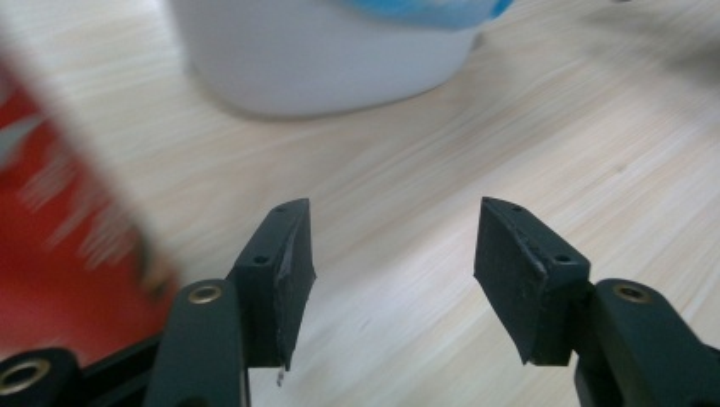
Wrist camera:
What's the straight distance from pixel (415, 226) over to the point near (60, 246)? (Unit: centimetres) Tell me briefly.
Roughly 13.3 cm in a straight line.
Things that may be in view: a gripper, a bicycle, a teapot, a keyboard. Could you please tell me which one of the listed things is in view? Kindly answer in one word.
Gripper
Which sits in front relative to the camera, the point near (60, 246) or pixel (415, 226)? Tell me briefly.
The point near (60, 246) is closest.
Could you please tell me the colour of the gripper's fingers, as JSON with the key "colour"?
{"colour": "black"}
For my depth test, please say which of pixel (462, 301) and pixel (598, 167) is the farther object. Tell me briefly.
Pixel (598, 167) is the more distant one.
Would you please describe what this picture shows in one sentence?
A black two-fingered gripper is open over a light wood-grain surface, with a blurry red printed item on the left and a white object with some blue on it at the top.
